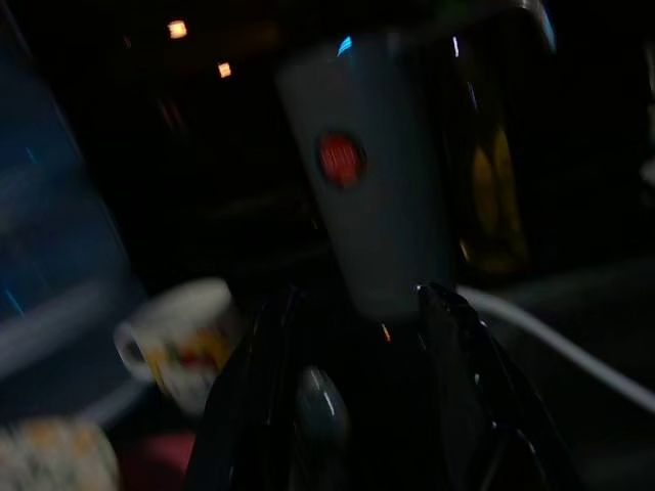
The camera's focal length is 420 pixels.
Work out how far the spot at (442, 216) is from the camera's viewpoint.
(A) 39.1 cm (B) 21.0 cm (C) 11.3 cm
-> (A)
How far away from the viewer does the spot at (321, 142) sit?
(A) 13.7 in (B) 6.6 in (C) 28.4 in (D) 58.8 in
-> (A)
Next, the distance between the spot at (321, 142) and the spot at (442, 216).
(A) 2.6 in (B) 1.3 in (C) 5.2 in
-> (C)
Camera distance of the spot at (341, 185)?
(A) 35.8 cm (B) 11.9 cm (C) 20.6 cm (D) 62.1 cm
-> (A)
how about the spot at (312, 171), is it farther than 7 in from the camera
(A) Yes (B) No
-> (A)
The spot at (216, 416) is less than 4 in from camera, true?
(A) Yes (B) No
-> (A)
